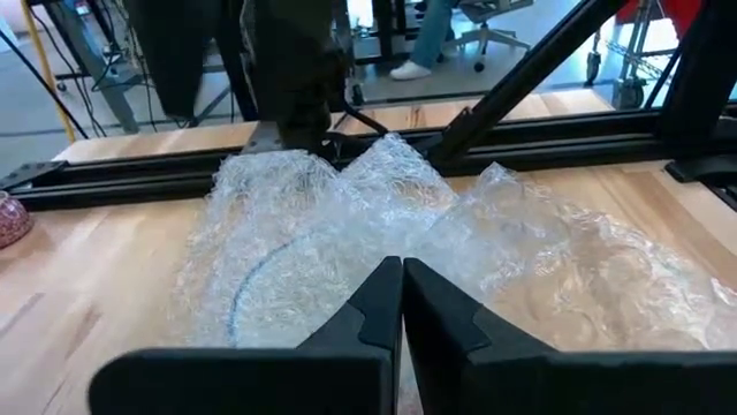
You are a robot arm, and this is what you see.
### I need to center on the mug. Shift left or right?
left

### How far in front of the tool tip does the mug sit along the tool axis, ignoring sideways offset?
245 mm

